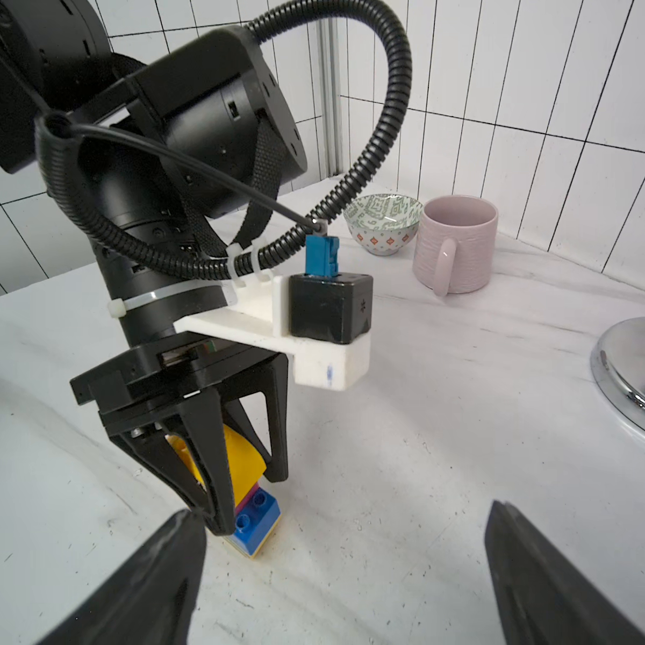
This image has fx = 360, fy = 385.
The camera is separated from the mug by 39.9 cm.
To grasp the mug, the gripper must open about 9.2 cm.
